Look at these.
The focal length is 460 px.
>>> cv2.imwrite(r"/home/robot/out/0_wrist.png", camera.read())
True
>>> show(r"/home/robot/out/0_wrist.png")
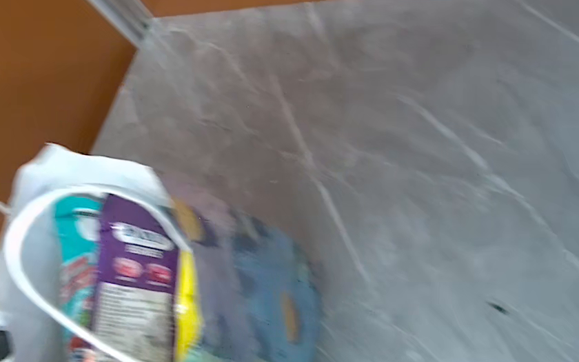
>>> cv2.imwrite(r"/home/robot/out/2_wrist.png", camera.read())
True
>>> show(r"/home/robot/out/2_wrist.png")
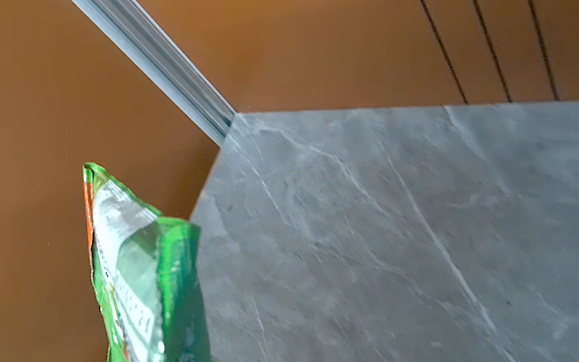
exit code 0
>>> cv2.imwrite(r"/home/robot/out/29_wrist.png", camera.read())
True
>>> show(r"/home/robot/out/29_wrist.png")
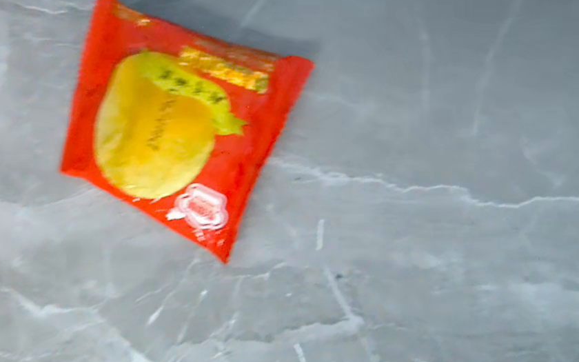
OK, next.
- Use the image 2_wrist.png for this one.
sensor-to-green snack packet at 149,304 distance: 3.5 in
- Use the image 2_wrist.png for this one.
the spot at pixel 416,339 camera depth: 18.5 in
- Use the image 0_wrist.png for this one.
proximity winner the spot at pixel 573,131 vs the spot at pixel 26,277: the spot at pixel 26,277
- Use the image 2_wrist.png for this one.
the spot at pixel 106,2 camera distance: 21.9 in
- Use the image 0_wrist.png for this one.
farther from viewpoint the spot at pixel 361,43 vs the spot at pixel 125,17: the spot at pixel 125,17
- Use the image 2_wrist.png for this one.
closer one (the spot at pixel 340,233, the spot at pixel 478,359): the spot at pixel 478,359
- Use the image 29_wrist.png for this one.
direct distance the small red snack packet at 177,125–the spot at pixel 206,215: 1.5 in
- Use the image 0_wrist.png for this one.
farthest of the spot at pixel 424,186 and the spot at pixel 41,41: the spot at pixel 41,41
